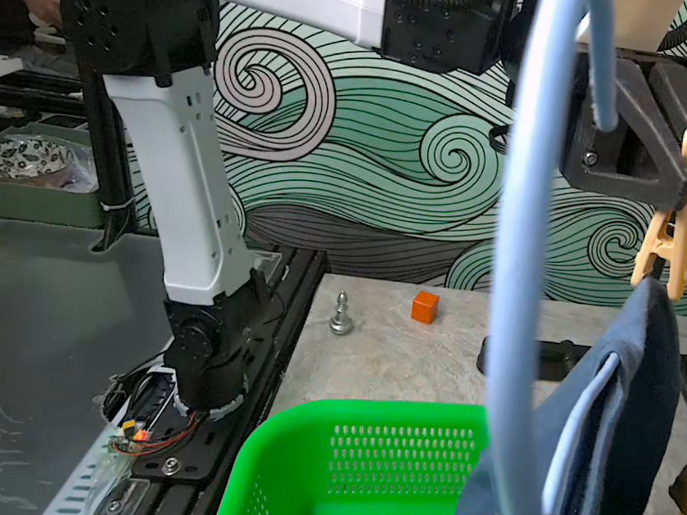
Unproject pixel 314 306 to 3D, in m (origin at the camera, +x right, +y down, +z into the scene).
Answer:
(-0.028, 0.062, 0.818)

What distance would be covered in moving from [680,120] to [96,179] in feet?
2.981

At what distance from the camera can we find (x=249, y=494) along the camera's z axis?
1.587ft

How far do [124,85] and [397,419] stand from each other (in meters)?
0.342

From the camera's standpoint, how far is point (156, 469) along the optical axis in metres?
0.599

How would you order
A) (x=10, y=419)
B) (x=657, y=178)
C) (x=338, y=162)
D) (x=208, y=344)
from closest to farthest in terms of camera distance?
1. (x=657, y=178)
2. (x=208, y=344)
3. (x=10, y=419)
4. (x=338, y=162)

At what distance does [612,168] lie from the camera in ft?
0.855

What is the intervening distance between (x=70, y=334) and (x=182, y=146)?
356 millimetres

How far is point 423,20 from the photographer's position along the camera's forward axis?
0.353 m

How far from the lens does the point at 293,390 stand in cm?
69.3

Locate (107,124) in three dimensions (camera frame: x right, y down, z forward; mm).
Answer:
(-299, -172, 871)

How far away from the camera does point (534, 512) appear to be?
2.56 inches

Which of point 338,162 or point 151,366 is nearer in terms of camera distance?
point 151,366

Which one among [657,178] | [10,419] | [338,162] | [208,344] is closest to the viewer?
[657,178]

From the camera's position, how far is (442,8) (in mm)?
344

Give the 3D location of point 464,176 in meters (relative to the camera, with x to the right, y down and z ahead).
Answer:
(0.182, -0.113, 0.798)

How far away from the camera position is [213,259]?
558 millimetres

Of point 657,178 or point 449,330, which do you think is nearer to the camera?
point 657,178

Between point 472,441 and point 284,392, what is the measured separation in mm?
249

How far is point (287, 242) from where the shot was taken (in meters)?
0.925

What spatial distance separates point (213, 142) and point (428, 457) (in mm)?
332

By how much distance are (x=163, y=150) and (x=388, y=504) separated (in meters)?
0.362

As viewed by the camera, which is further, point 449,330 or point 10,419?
point 449,330
